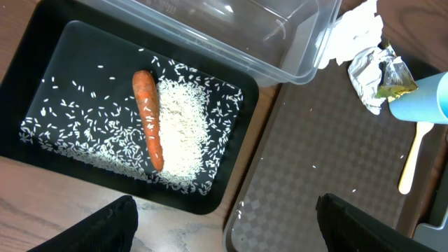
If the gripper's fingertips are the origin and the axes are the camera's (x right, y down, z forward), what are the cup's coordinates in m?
(0.278, -0.063, 0.223)
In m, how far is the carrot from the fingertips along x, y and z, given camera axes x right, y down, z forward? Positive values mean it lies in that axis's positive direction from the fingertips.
(-0.099, -0.084, 0.182)
